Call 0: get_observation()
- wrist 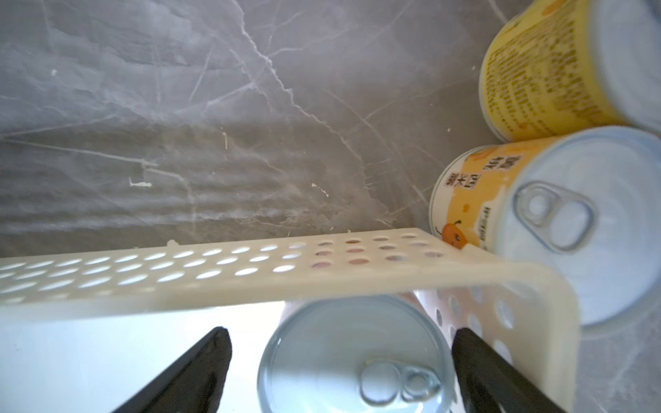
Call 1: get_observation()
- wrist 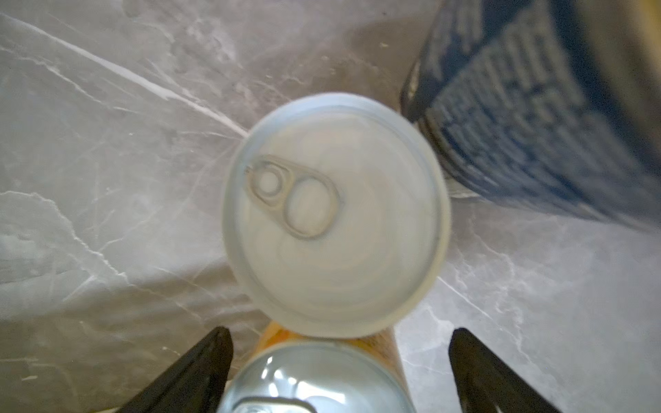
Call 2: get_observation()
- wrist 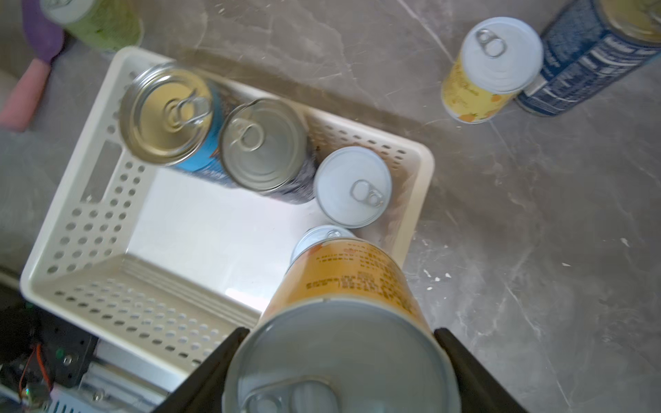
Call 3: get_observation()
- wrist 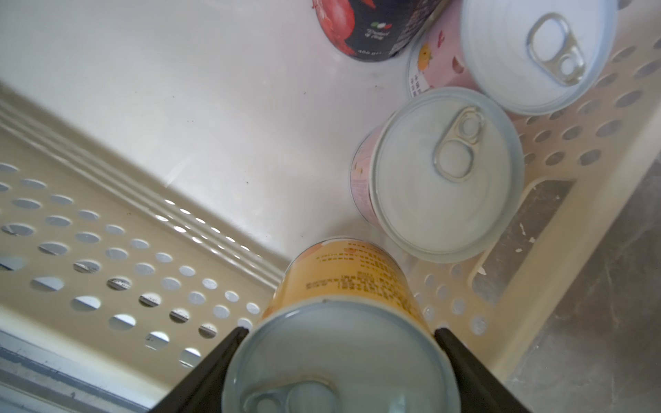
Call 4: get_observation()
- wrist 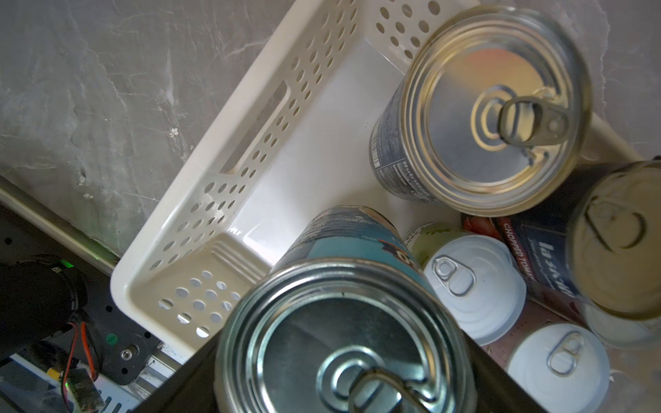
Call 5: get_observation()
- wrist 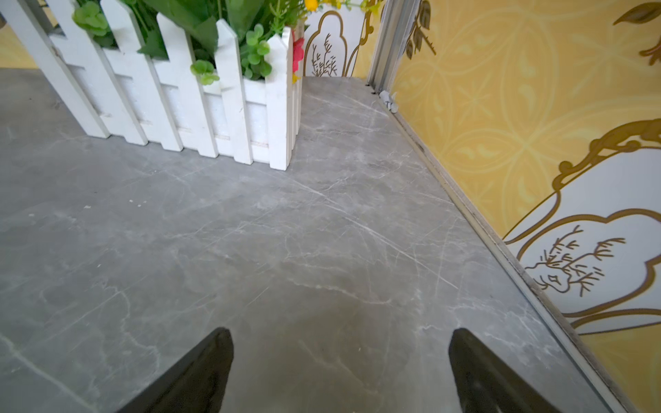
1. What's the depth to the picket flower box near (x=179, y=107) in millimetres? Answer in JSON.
{"result_mm": 221}
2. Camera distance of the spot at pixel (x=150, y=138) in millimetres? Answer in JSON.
{"result_mm": 247}
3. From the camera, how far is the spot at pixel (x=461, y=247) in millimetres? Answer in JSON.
{"result_mm": 256}
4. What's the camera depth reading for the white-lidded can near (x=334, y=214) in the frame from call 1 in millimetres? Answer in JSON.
{"result_mm": 77}
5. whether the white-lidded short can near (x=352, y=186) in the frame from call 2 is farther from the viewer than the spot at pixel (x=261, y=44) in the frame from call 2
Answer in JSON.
{"result": false}
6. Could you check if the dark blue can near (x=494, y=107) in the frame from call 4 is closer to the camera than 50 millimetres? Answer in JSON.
{"result": false}
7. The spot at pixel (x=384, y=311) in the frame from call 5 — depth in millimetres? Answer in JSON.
{"result_mm": 193}
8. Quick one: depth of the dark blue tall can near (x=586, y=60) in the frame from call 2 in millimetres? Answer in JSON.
{"result_mm": 203}
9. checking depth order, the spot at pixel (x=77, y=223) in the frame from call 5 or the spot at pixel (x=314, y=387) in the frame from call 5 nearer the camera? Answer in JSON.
{"result": "spot at pixel (x=314, y=387) in the frame from call 5"}
